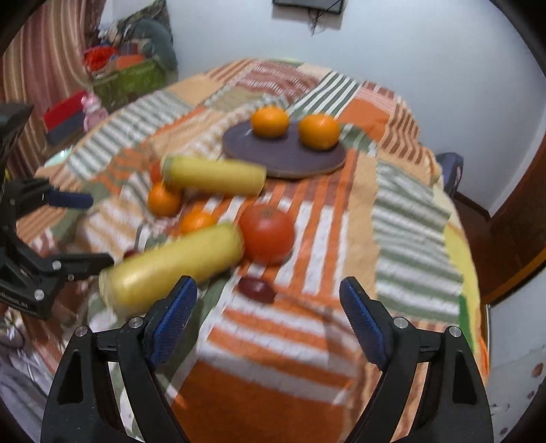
1. Order the dark round plate at (273, 155) and the tomato at (267, 233) by distance to the camera: which is closest?
tomato
2. When you look at this photo, can you tell me which of the two, the plum at (256, 290) or the surface at (339, 87), is positioned farther away from the camera that took it?
surface at (339, 87)
3. What's the camera's distance to the surface at (346, 110)? I need it in m. Number only.
0.425
4. I'm wondering how far the tomato at (267, 233) is from the plum at (256, 290). I need it in m. Number only.
0.043
5. Depth reading at the surface at (178, 96)? I need it in m. Number only.
0.397
6. checking depth order, the surface at (321, 140) or the surface at (255, 317) nearer the camera?
surface at (255, 317)
